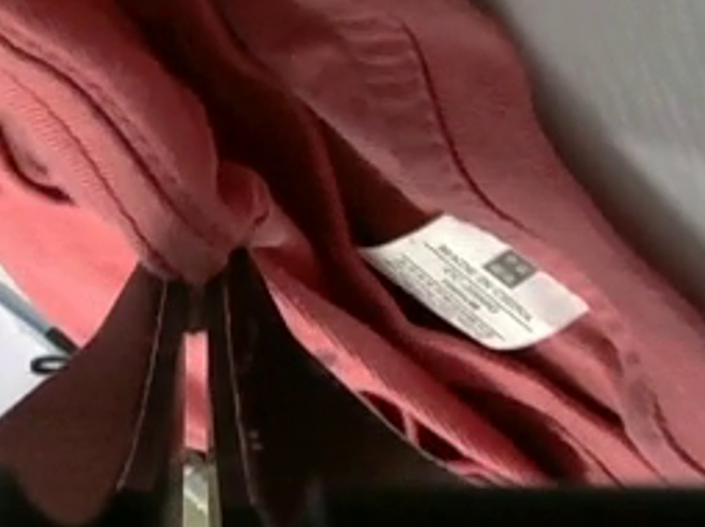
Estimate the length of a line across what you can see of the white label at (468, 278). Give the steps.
True span ≈ 2.5 cm
Endpoints: (405, 233), (549, 337)
Span in the image = sqrt((549 - 405)^2 + (337 - 233)^2) = 178 px
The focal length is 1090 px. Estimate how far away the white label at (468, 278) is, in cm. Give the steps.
Depth = focal length * true span / span in the image = 1090 * 2.5 / 178 = 15.3 cm
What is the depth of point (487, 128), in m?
0.122
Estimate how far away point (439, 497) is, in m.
0.033
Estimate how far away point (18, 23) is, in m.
0.120
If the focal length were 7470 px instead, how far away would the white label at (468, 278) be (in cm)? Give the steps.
Depth = focal length * true span / span in the image = 7470 * 2.5 / 178 = 104.9 cm
